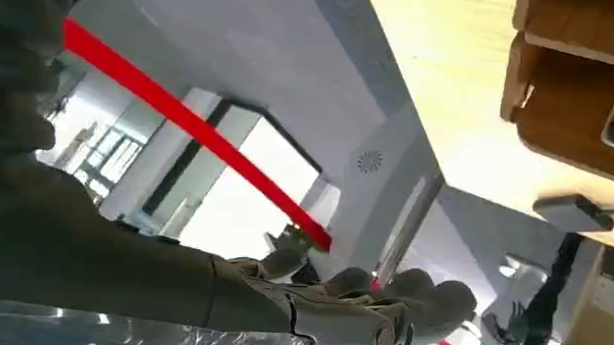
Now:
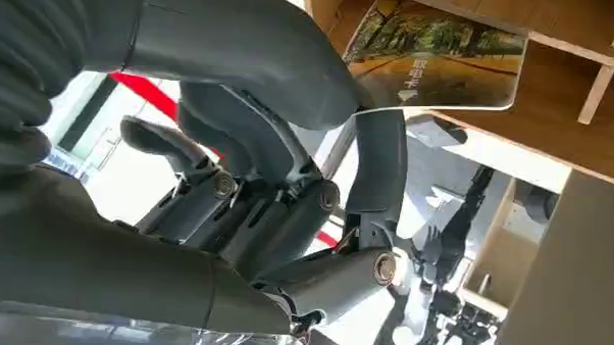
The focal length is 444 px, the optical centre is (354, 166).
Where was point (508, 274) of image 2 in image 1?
out of view
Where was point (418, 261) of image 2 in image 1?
[503, 341]
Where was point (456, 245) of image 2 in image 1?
[543, 324]
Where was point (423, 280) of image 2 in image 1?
out of view
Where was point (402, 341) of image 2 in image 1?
out of view
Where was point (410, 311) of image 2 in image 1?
out of view
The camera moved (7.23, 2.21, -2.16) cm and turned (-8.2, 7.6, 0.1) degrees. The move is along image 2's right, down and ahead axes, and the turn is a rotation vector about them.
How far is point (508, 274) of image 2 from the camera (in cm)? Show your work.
Match in image 1: out of view, so can't triangulate
Estimated depth ≈ 255.2 cm
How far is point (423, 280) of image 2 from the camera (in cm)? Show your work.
Match in image 1: out of view, so can't triangulate
Estimated depth ≈ 184.1 cm
